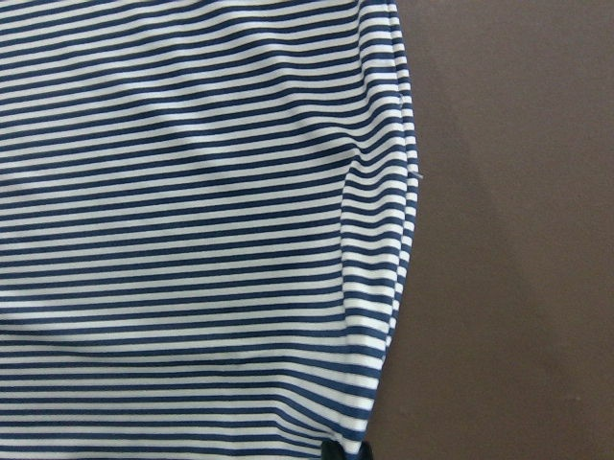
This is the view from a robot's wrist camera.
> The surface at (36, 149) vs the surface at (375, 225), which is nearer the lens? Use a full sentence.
When the surface at (36, 149) and the surface at (375, 225) are compared by distance to the camera, the closer is the surface at (375, 225).
